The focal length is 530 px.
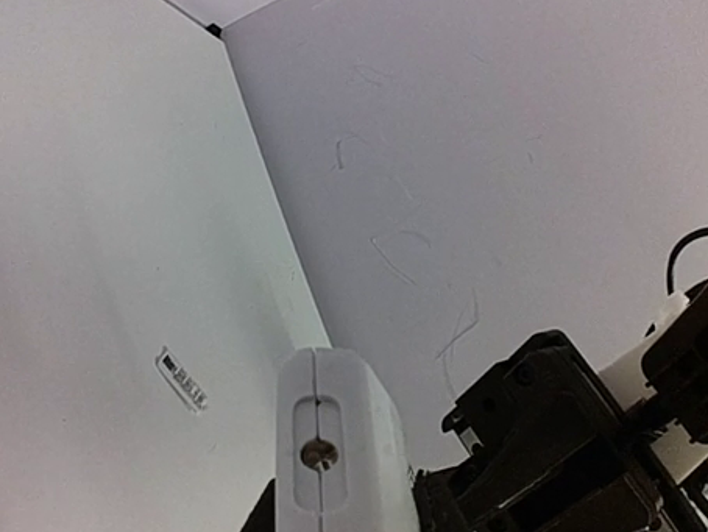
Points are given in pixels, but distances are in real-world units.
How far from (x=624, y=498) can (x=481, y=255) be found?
659 millimetres

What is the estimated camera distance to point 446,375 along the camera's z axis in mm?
797

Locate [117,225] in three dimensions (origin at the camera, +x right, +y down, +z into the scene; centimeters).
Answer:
(-19.9, -3.2, 41.7)

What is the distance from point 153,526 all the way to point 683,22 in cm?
94.2

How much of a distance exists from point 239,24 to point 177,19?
7.57 inches

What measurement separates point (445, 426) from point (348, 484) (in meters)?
0.15

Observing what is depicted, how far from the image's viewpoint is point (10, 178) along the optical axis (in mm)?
310

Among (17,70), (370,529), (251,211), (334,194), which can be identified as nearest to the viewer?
(370,529)

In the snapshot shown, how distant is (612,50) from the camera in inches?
27.96

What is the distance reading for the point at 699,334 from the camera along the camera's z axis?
12.2cm

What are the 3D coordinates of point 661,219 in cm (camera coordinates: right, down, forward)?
(46.5, -6.4, 70.9)

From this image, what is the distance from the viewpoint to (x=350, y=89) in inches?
31.96

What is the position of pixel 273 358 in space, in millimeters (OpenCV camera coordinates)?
(-92, 106, 602)

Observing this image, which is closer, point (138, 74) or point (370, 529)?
point (370, 529)

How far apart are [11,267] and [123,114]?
240 millimetres

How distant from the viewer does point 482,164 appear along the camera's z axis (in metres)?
0.77

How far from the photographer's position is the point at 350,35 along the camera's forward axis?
0.81 meters

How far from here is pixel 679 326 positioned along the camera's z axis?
12.7 centimetres

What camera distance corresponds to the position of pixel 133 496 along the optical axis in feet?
1.04

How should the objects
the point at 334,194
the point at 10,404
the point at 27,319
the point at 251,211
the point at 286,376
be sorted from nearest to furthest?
the point at 286,376, the point at 10,404, the point at 27,319, the point at 251,211, the point at 334,194

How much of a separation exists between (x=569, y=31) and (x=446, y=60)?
0.20m

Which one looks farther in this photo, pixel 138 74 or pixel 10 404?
pixel 138 74

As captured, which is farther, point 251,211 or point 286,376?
point 251,211
